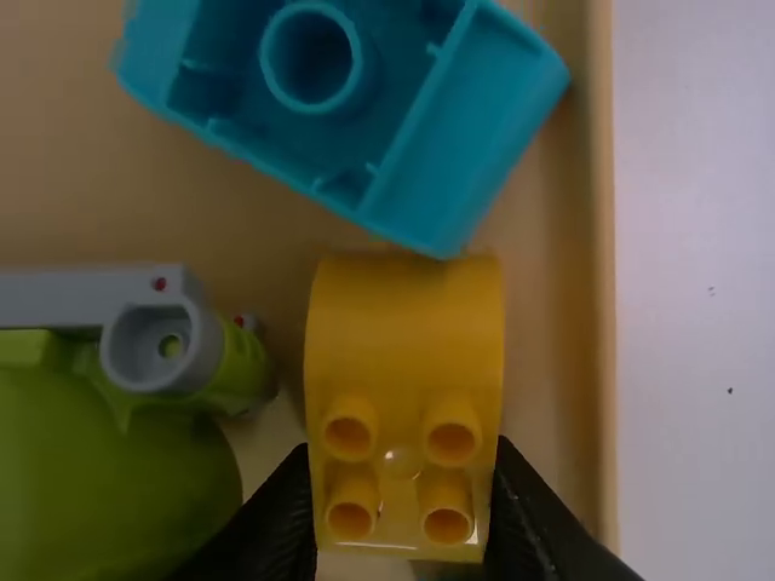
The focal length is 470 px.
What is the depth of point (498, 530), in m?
0.076
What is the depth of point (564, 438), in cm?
9.6
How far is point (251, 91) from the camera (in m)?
0.069
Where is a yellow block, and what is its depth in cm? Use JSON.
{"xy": [405, 350], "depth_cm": 7.2}
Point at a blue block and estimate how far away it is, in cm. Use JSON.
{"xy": [394, 109], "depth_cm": 6.5}
